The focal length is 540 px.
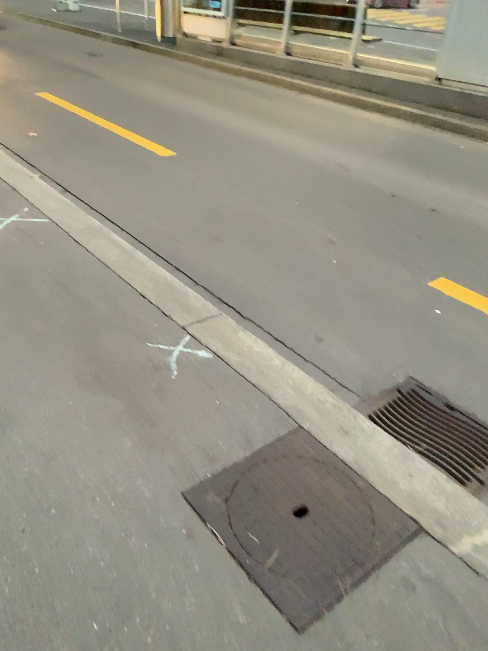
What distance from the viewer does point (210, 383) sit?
214 cm

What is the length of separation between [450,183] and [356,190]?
3.10 ft

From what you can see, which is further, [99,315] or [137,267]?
[137,267]

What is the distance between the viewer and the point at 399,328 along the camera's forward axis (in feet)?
8.98

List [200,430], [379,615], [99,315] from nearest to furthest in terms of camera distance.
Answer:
1. [379,615]
2. [200,430]
3. [99,315]

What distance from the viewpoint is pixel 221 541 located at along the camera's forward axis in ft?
5.03

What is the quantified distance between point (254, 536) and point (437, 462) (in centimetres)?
84

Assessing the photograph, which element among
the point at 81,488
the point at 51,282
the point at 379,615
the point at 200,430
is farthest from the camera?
the point at 51,282

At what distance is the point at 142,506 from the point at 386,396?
1.18 m

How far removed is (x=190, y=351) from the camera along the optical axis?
7.58 ft

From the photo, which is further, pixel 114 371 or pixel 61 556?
pixel 114 371

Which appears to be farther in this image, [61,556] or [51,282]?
[51,282]

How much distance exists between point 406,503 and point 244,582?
604 mm

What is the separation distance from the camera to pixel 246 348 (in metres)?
2.38

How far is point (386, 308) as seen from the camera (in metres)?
2.89

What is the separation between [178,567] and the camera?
4.75 ft

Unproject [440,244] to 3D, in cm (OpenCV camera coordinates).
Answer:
(134, -50, 366)

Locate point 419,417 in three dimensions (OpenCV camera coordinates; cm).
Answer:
(73, 41, 221)

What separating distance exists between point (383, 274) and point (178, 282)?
4.04ft

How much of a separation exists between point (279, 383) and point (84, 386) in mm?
761

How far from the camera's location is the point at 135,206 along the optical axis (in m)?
3.89

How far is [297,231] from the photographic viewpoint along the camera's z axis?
3684 mm

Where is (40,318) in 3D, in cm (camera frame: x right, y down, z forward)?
(-91, 0, 241)
